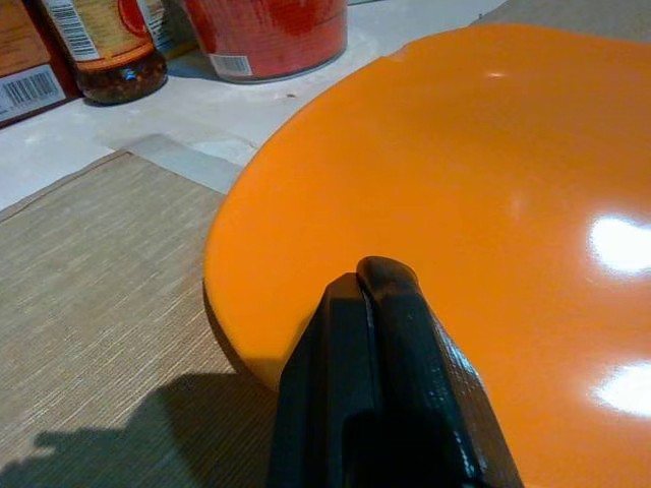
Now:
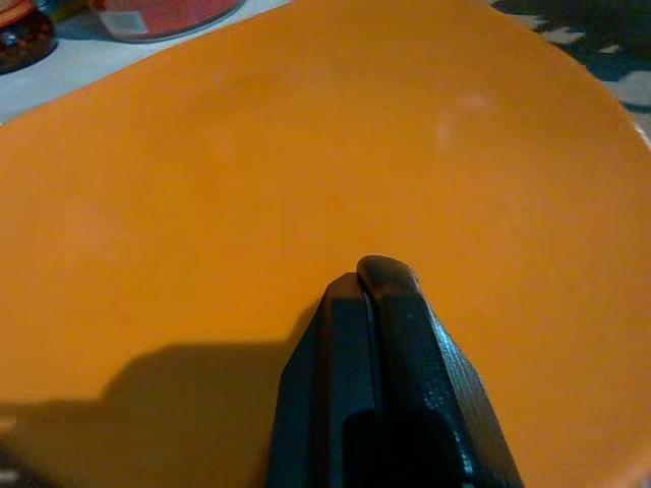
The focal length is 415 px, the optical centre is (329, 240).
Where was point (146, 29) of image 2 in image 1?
[251, 72]
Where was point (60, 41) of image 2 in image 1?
[170, 77]
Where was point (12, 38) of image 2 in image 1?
[132, 73]
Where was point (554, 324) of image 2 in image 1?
out of view
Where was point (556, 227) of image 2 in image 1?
out of view
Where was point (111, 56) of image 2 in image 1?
[215, 94]
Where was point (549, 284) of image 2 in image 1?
out of view
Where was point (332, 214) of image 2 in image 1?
[451, 285]
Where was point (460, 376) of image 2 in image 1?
on the gripper
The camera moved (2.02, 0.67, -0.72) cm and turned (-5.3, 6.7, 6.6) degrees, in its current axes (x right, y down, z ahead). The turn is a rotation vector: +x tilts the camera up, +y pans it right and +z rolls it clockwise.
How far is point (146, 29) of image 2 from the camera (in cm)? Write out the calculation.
In image 1: (251, 72)
Lens distortion: small
With the camera's turn undone = (251, 72) rotated by (5.3, -6.7, -6.6) degrees = (172, 33)
Disparity in x = 172 − 146 = 26 px
Pixels from centre = 172 − 329 = -157 px
Depth = (focal length × move right − pixels from centre × move ahead) ÷ disparity = (415 × 2.02 − (-157) × (-0.72)) ÷ 26 = (838.3 − 113.04) ÷ 26 = 725.26 ÷ 26 = 27.9 cm
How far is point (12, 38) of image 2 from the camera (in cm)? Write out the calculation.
In image 1: (132, 73)
Lens distortion: small
With the camera's turn undone = (132, 73) rotated by (5.3, -6.7, -6.6) degrees = (36, 43)
Disparity in x = 36 − 12 = 24 px
Pixels from centre = 36 − 329 = -293 px
Depth = (focal length × move right − pixels from centre × move ahead) ÷ disparity = (415 × 2.02 − (-293) × (-0.72)) ÷ 24 = (838.3 − 210.96) ÷ 24 = 627.34 ÷ 24 = 26.1 cm
